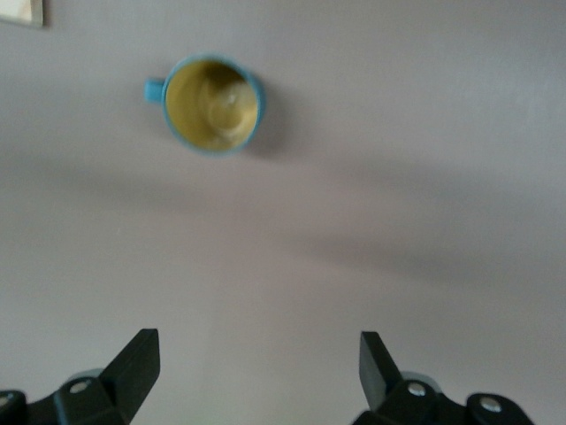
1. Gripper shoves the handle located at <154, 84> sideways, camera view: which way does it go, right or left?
left
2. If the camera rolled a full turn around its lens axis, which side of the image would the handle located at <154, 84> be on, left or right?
left
